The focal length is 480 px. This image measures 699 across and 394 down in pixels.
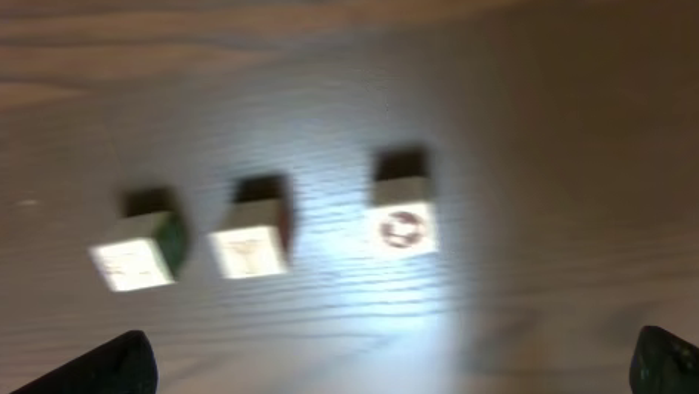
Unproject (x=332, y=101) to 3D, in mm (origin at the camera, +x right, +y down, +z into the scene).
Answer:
(-8, -47, 238)

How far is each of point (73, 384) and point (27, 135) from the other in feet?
0.745

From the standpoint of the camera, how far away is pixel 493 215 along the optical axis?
0.259 metres

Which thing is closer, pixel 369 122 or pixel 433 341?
pixel 369 122

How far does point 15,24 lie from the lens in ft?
0.766

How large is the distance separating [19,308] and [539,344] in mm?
325

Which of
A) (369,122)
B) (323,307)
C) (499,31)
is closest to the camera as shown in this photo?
(499,31)

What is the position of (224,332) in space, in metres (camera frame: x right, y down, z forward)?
(-0.078, 0.085, 0.308)

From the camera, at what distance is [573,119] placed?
23.3 centimetres

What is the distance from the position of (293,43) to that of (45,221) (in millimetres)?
176

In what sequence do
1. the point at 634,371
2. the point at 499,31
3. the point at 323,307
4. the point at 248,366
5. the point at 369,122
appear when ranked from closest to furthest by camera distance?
1. the point at 634,371
2. the point at 499,31
3. the point at 369,122
4. the point at 323,307
5. the point at 248,366

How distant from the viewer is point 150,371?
0.100 meters

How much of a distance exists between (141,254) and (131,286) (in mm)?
21

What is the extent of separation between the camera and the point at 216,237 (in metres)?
0.243

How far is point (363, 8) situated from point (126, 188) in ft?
0.520

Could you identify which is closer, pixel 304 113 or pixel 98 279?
pixel 304 113

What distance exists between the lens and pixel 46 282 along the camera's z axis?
11.80 inches

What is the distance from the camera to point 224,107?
0.244 metres

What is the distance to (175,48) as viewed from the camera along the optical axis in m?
0.233

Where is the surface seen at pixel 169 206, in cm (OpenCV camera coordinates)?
(-9.8, 0.5, 27.1)

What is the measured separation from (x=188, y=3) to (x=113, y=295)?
0.181 m

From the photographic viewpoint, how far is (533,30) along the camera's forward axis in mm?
217

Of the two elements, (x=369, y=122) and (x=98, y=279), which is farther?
(x=98, y=279)
